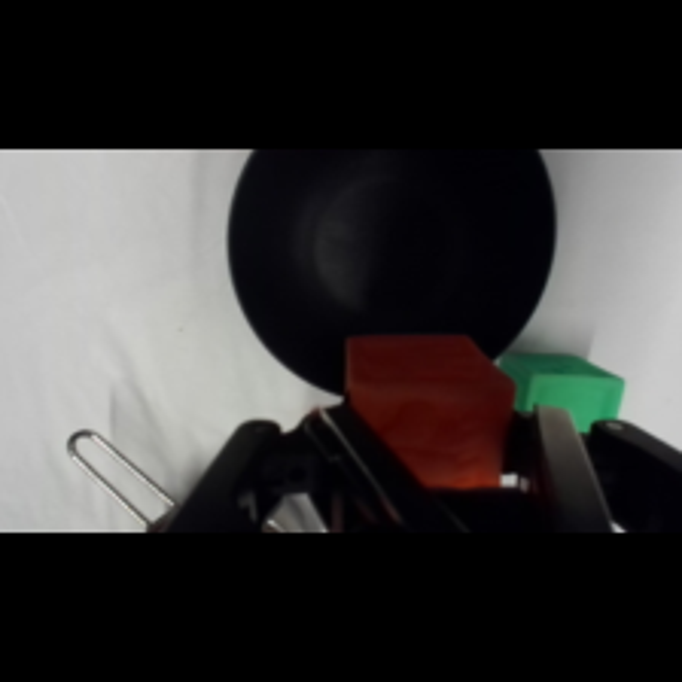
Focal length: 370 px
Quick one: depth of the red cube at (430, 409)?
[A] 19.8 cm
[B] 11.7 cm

[B] 11.7 cm

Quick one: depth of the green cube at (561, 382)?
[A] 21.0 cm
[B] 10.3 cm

[A] 21.0 cm

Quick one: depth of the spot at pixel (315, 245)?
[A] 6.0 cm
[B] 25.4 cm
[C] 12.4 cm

[B] 25.4 cm

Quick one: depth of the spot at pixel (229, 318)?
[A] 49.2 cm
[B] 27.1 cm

[B] 27.1 cm

